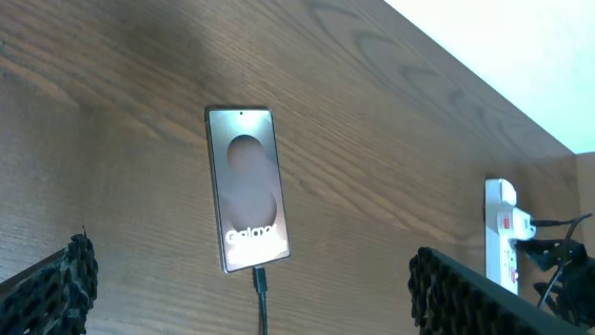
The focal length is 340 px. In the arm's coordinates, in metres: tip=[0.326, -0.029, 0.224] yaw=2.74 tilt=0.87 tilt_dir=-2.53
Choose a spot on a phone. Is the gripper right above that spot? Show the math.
Phone: at (240, 129)
Where the gripper would land: (111, 242)
Error right in the picture ~ 0.112 m
Error up in the picture ~ 0.115 m
Picture right, in the arm's axes = (cos(yaw), sin(yaw)) = (cos(2.74), sin(2.74)) = (-0.920, 0.391)
Picture up, in the arm's axes = (-sin(yaw), cos(yaw)) = (-0.391, -0.920)
Move = error right * picture right + error up * picture up = 0.112 * (-0.920, 0.391) + 0.115 * (-0.391, -0.920) = (-0.148, -0.062) m
Goal = tip + move = (0.326, -0.029) + (-0.148, -0.062) = (0.178, -0.091) m
Length of the move = sqrt((-0.148)**2 + (-0.062)**2) = 0.160 m
Lined up (within 0.02 m)? 0.160 >= 0.02, so no
